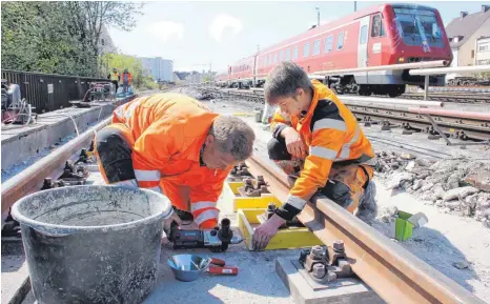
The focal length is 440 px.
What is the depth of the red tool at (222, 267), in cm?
266.8
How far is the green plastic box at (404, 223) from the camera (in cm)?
339.8
